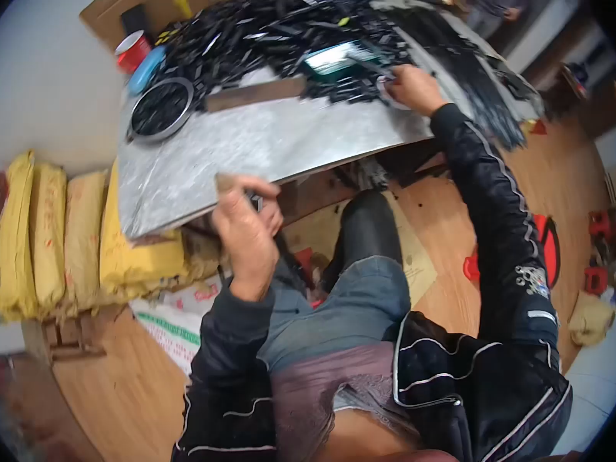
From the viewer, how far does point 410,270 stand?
1119 millimetres

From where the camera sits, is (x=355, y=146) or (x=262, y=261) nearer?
(x=262, y=261)

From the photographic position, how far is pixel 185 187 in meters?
0.338

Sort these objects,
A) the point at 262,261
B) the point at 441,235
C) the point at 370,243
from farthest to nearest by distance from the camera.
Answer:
1. the point at 441,235
2. the point at 370,243
3. the point at 262,261

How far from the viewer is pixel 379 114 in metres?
0.378

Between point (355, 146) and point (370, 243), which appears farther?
point (370, 243)

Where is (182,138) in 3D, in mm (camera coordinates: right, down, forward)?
(-220, -163, 353)

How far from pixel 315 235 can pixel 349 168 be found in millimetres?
401

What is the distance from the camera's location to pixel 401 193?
1.171 m

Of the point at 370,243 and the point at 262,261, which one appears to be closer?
the point at 262,261

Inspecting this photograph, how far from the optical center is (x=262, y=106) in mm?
367

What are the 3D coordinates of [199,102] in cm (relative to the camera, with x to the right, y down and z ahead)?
(-19.5, -23.3, 35.2)

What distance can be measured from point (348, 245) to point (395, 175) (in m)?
0.681

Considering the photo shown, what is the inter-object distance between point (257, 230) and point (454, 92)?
0.536m

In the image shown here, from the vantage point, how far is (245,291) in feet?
0.796

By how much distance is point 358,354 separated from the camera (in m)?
0.270

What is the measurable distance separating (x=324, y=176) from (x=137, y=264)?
0.936 m

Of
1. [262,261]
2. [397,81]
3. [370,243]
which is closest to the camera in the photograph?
[262,261]

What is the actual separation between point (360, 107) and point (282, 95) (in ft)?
0.468

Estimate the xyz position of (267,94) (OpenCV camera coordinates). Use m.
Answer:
(-0.070, -0.241, 0.365)

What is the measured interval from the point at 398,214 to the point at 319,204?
0.417 meters

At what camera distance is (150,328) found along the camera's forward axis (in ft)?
3.374

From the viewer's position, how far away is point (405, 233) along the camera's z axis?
118.1 cm
